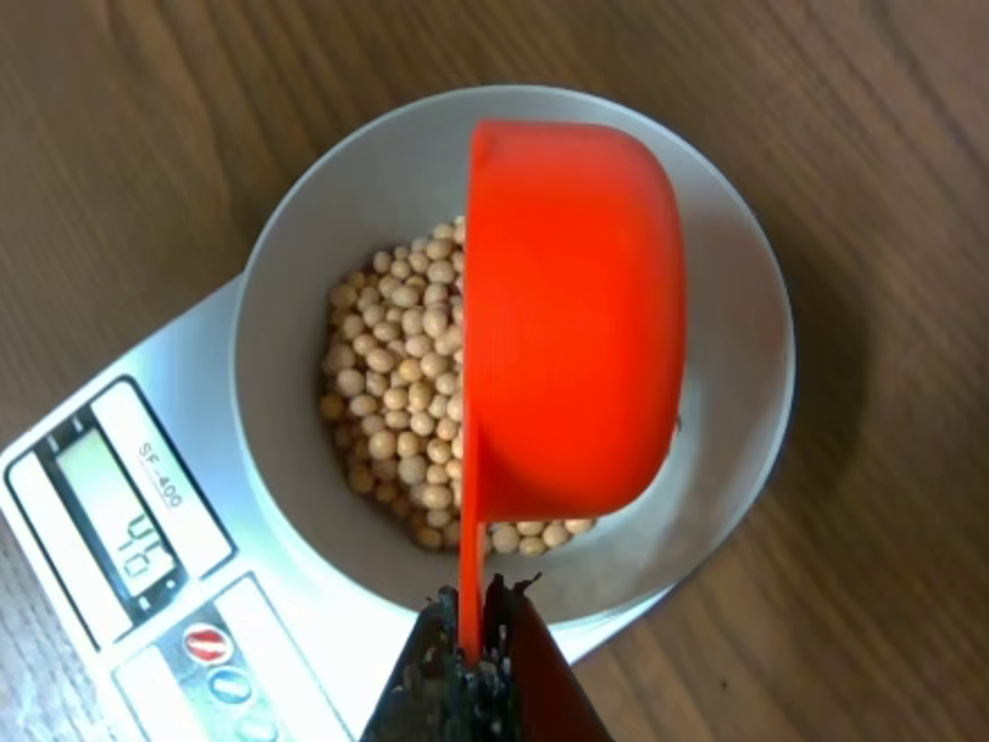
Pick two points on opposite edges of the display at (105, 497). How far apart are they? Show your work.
True size ≈ 5.1 cm
Edge pixels: (74, 443), (155, 581)
Size in the image = √((155 − 74)² + (581 − 443)²) = 160 px
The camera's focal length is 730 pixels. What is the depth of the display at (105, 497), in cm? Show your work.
Distance from the camera = focal length × true size / size in the image = 730 × 5.1 / 160 = 23.3 cm
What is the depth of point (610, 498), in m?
0.101
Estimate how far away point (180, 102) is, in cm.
26.5
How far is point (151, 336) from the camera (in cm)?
22.8
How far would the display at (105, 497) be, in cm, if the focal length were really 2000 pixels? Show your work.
Distance from the camera = focal length × true size / size in the image = 2000 × 5.1 / 160 = 63.8 cm
